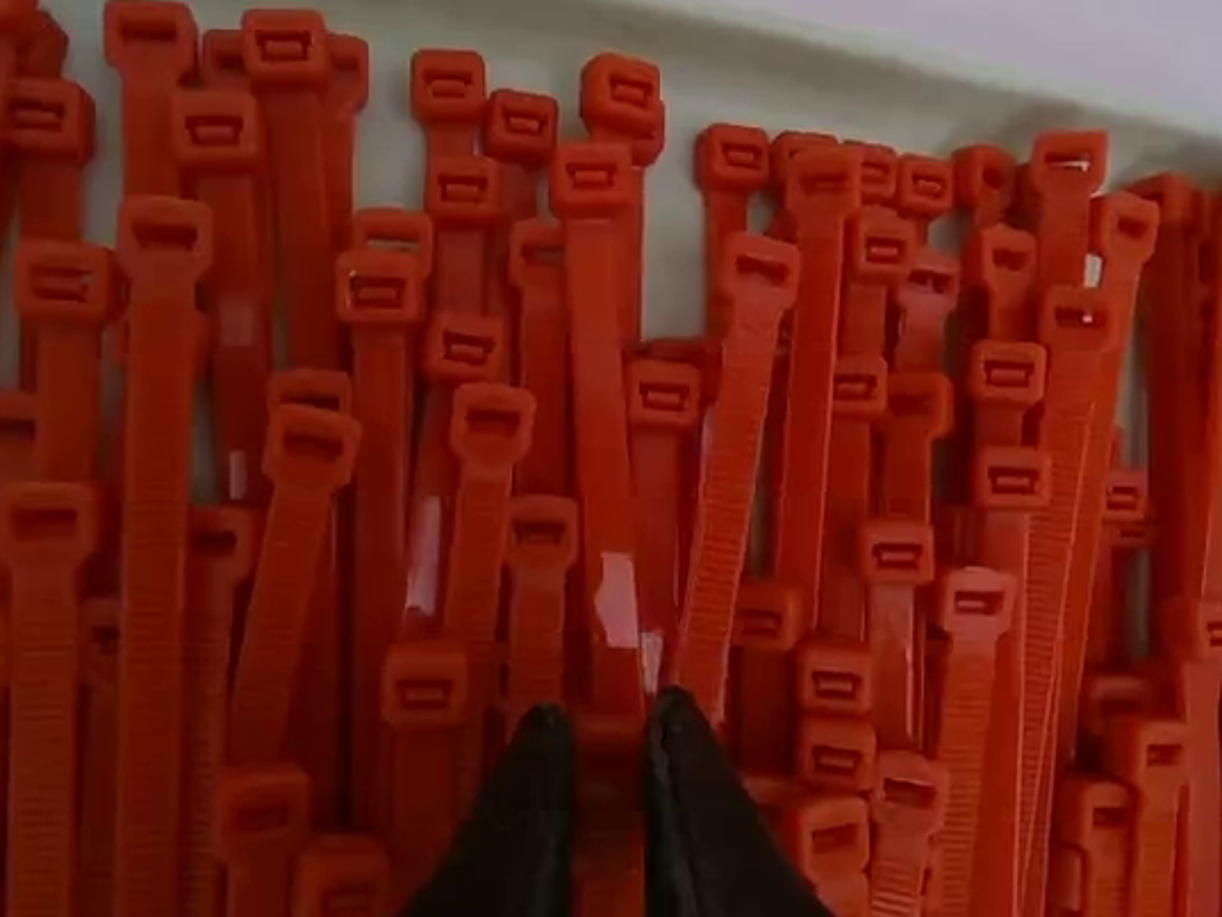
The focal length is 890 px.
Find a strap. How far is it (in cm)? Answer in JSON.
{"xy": [215, 121], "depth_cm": 9.9}
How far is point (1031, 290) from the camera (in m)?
0.122
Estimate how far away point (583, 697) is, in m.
0.102
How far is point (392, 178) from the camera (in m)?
0.110
